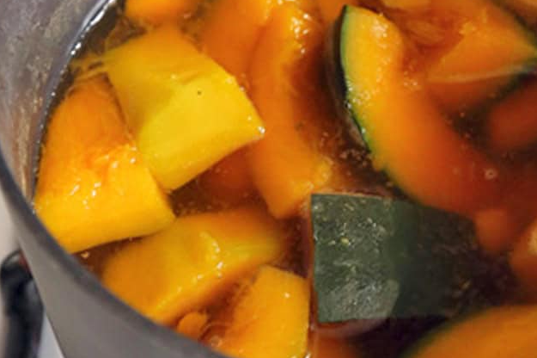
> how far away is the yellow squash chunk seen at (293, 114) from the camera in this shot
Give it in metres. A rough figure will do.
0.58 m
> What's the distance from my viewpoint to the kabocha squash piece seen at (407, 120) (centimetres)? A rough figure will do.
59 cm
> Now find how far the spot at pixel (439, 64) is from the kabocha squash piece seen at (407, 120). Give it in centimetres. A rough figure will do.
2 cm
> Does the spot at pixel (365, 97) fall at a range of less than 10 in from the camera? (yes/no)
no
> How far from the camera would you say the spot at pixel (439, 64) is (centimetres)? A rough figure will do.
60 cm
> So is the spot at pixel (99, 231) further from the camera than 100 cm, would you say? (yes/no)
no
